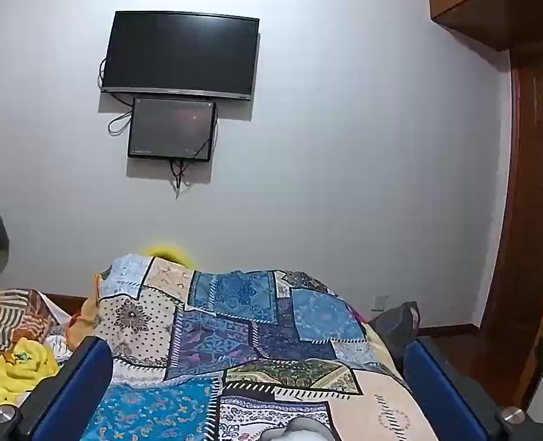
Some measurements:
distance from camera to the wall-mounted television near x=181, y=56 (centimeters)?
Around 150.4 centimeters.
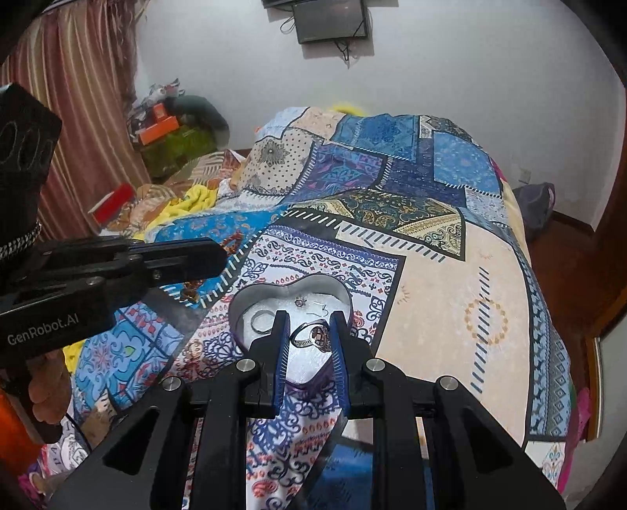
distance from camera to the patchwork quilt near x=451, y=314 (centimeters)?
Around 20.2 centimeters.
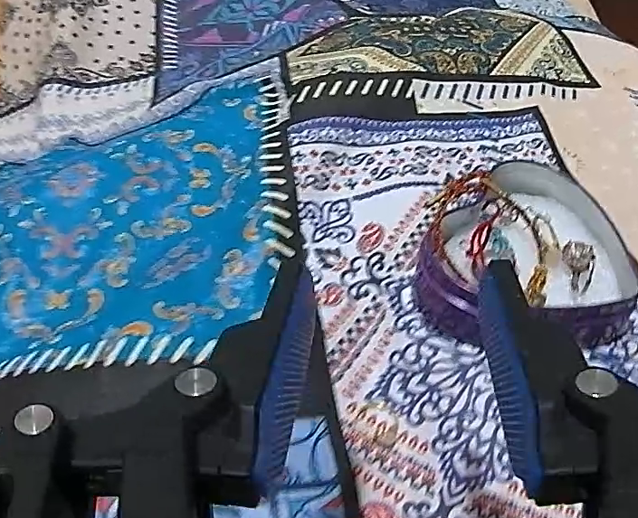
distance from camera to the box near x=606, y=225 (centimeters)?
Around 24.3 centimeters.
